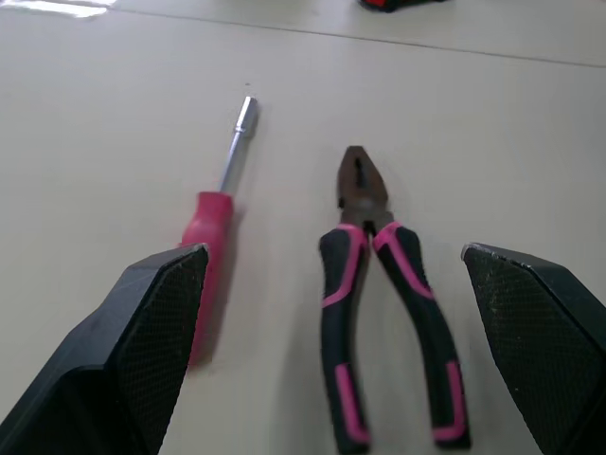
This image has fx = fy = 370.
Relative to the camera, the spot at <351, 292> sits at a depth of 16.5 cm.
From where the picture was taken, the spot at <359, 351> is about 15.8 cm away.
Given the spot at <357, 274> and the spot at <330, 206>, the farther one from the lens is the spot at <330, 206>.
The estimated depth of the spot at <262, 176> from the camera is 21.5 cm.
